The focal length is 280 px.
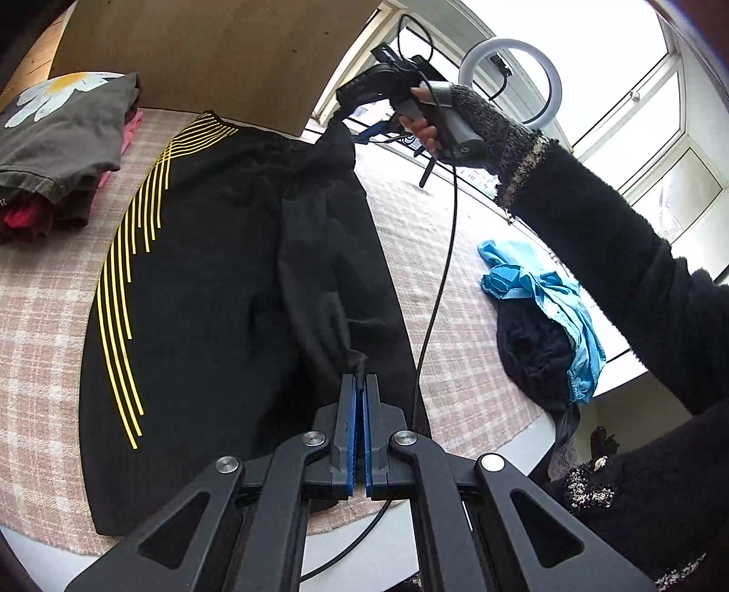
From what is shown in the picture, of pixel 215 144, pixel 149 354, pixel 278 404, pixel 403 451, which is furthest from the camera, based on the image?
pixel 215 144

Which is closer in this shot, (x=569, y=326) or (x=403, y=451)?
(x=403, y=451)

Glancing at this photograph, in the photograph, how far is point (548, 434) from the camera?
0.405 m

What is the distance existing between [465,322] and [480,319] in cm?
4.9

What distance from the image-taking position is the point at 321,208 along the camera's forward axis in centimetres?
32.2

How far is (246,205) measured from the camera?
283mm

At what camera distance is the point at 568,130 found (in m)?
0.681

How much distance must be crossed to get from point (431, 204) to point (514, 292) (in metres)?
0.281

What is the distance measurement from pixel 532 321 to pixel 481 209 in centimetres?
61.5

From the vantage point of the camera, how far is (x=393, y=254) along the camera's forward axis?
0.400m

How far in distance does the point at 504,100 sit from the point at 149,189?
2.469ft

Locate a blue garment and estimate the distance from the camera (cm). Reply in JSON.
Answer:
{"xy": [556, 296], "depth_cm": 46.2}

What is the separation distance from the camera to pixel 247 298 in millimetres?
233

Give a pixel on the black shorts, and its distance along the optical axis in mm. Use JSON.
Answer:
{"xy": [237, 292], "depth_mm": 230}

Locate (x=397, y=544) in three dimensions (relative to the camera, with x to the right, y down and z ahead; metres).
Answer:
(0.031, 0.209, 0.181)

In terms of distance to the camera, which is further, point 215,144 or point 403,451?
point 215,144

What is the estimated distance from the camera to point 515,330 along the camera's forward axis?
0.443 m

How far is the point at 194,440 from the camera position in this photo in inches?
5.96

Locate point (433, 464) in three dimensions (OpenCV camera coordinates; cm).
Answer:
(1.9, 4.1, 6.4)

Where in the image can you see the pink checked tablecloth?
(41,292)
